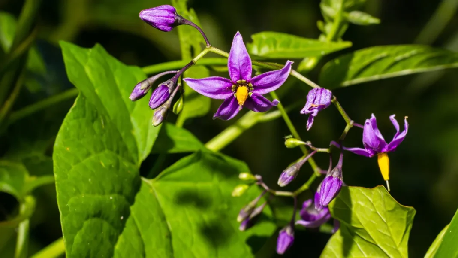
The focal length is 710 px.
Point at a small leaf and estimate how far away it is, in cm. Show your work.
Position in the image: (290, 46)
Edge pixels: (248, 44), (350, 46)
Size in pixels = √((350 - 248)² + (46 - 44)²) = 102 px
Real size ≈ 1.8 cm
Depth = focal length × real size / size in pixels = 710 × 1.8 / 102 = 12.5 cm
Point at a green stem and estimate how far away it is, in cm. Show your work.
Position in the image: (42, 104)
Edge pixels: (8, 119), (78, 90)
Size in pixels = √((78 - 8)² + (119 - 90)²) = 76 px
Real size ≈ 1.5 cm
Depth = focal length × real size / size in pixels = 710 × 1.5 / 76 = 14.0 cm
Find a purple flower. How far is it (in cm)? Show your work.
Position in the image: (240, 83)
Edge pixels: (191, 87), (289, 74)
Size in pixels = √((289 - 191)² + (87 - 74)²) = 99 px
Real size ≈ 1.5 cm
Depth = focal length × real size / size in pixels = 710 × 1.5 / 99 = 10.8 cm
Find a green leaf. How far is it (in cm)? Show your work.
Position in the image: (112, 95)
Edge pixels: (63, 41), (150, 150)
Size in pixels = √((150 - 63)² + (150 - 41)²) = 139 px
Real size ≈ 2.4 cm
Depth = focal length × real size / size in pixels = 710 × 2.4 / 139 = 12.3 cm
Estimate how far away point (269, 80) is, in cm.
10.8
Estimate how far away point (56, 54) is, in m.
0.173
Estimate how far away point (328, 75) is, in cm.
13.5
